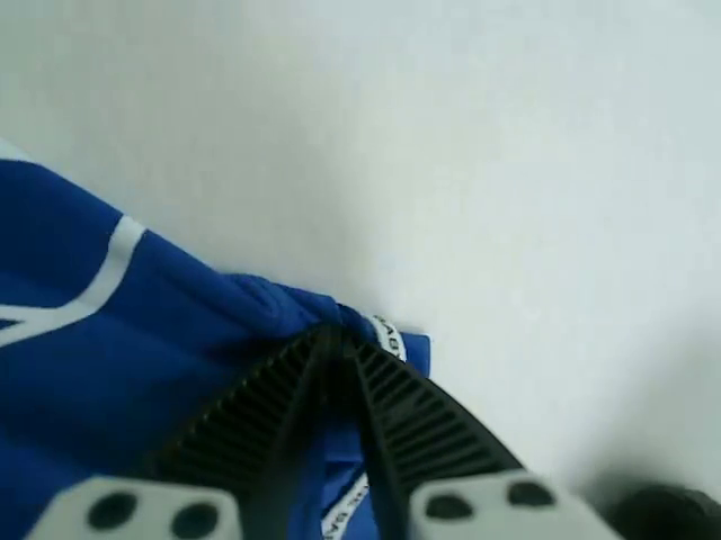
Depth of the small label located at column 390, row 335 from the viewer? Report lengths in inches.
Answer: 4.9in, roughly.
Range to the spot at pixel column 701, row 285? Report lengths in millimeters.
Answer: 152mm from the camera.
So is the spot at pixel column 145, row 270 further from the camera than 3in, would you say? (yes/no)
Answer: yes
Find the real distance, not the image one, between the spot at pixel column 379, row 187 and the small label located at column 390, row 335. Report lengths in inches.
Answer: It's about 1.4in.
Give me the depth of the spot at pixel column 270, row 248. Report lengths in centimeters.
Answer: The camera is 11.8cm from the spot at pixel column 270, row 248.
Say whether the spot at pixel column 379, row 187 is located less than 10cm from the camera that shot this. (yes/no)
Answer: no
